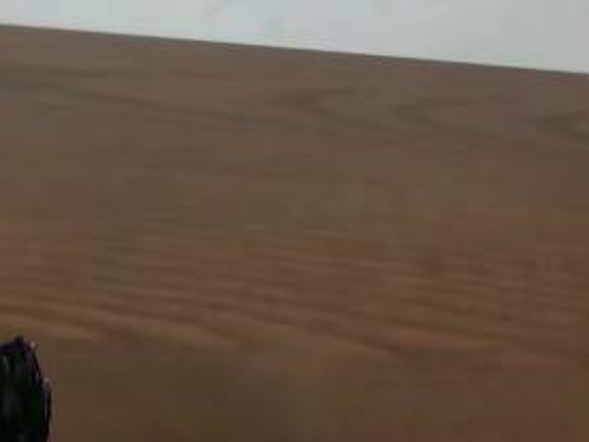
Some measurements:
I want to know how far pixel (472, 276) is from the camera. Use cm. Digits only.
37.2
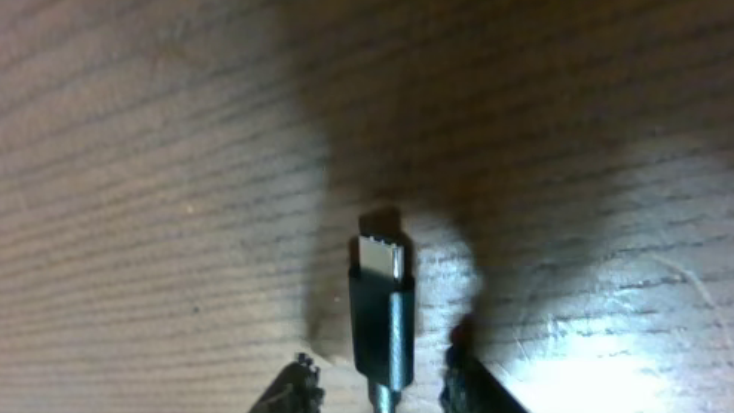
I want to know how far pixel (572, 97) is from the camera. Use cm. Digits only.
6.1
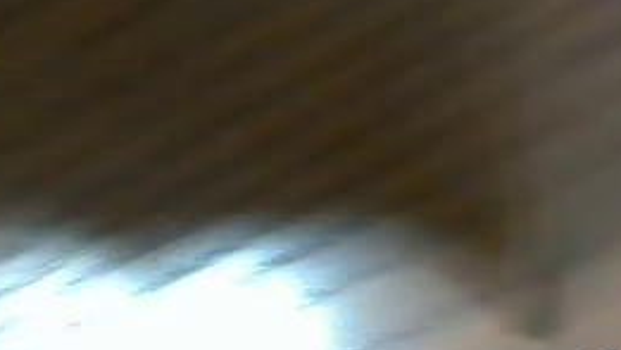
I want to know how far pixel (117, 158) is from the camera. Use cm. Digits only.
8.5
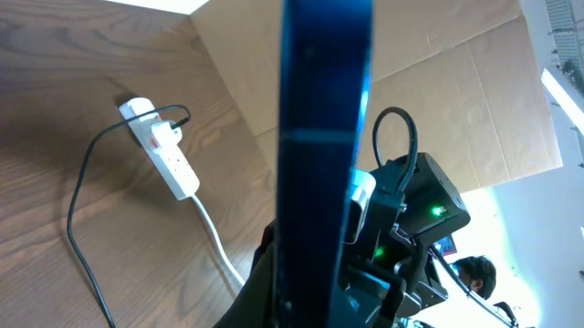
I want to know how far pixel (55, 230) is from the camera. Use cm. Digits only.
37.2
